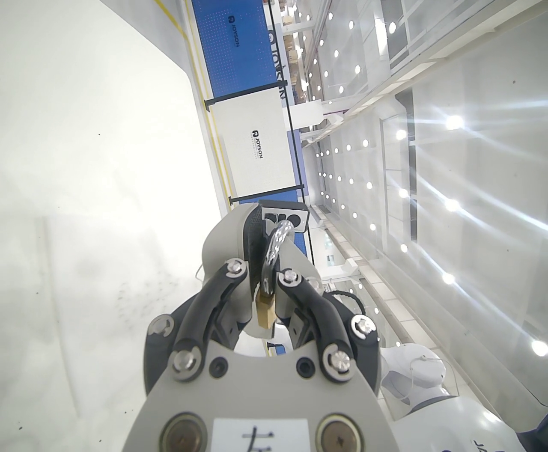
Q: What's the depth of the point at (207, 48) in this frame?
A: Roughly 233.0 cm.
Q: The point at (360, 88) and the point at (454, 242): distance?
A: I'd say 384.8 cm.
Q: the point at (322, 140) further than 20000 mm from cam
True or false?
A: False
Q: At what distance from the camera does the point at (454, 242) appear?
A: The camera is 343.4 cm from the point at (454, 242).
